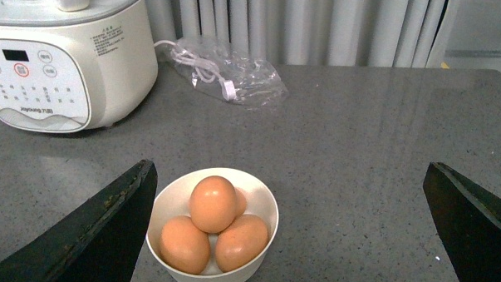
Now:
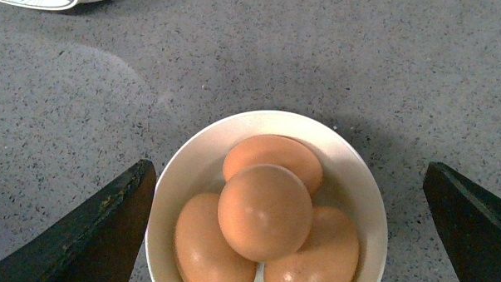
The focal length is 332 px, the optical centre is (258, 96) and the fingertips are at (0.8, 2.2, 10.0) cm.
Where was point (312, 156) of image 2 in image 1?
[240, 192]
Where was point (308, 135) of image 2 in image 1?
[237, 181]
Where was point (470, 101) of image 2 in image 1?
[331, 167]
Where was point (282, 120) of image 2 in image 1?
[222, 172]
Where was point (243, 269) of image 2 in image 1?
[204, 247]
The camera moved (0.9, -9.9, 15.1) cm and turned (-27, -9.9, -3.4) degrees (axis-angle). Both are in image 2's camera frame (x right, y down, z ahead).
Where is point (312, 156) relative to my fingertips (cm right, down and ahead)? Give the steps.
Match in image 1: (240, 192)
Lens distortion: small
Corrected for the turn = (240, 192) rotated by (27, 9.9, 3.4) degrees = (297, 33)
Parallax in y = 33 - 156 = -123 px
Pixels from centre = 33 - 96 = -63 px
Depth = (focal length * move down - pixels from centre * move ahead) / parallax = (332 * (-9.9) - (-63) * 15.1) / (-123) = (-3286.8 - (-951.3)) / (-123) = -2335.5 / (-123) = 19.0 cm
Right of the camera = (x - centre x) * depth / focal length = (312 - 258) * 19.0 / 332 = 3.1 cm
Down from the camera = (y - centre y) * depth / focal length = (156 - 96) * 19.0 / 332 = 3.4 cm
From the fingertips = (right, down, depth) - fingertips = (3.1, 3.4, 19.0) - (0.8, 2.2, 10.0) = (2.3, 1.2, 9.0) cm
Between the fingers? no
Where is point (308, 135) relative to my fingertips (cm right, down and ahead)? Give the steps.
Match in image 1: (237, 181)
Lens distortion: small
Corrected for the turn = (237, 181) rotated by (27, 9.9, 3.4) degrees = (295, 22)
Parallax in y = 22 - 135 = -113 px
Pixels from centre = 22 - 96 = -74 px
Depth = (focal length * move down - pixels from centre * move ahead) / parallax = (332 * (-9.9) - (-74) * 15.1) / (-113) = (-3286.8 - (-1117.4)) / (-113) = -2169.4 / (-113) = 19.2 cm
Right of the camera = (x - centre x) * depth / focal length = (308 - 258) * 19.2 / 332 = 2.9 cm
Down from the camera = (y - centre y) * depth / focal length = (135 - 96) * 19.2 / 332 = 2.3 cm
From the fingertips = (right, down, depth) - fingertips = (2.9, 2.3, 19.2) - (0.8, 2.2, 10.0) = (2.1, 0.1, 9.2) cm
Between the fingers? no
